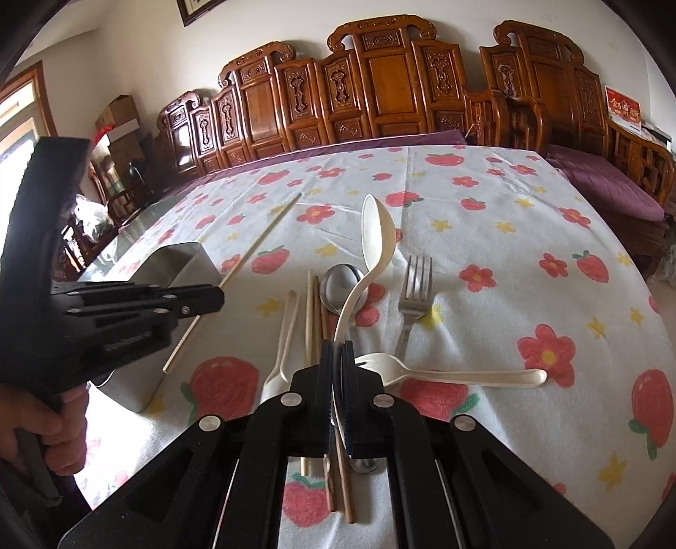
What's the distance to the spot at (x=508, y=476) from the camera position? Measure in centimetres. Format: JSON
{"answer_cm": 4.0}
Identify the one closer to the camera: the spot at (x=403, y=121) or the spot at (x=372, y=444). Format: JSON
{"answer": "spot at (x=372, y=444)"}
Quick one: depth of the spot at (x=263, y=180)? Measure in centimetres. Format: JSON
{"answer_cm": 57.2}
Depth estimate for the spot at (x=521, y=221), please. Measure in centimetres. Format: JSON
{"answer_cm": 25.6}
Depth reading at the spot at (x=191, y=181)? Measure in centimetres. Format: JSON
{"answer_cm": 148.9}
